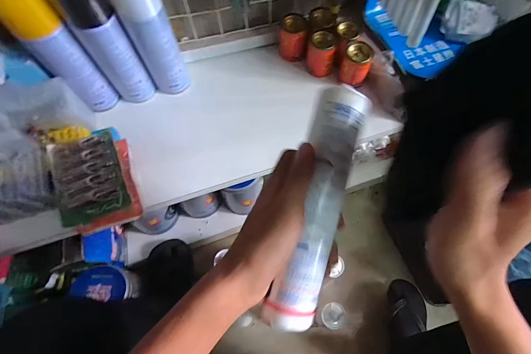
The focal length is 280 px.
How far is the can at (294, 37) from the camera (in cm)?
56.4
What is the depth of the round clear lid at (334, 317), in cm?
54.3
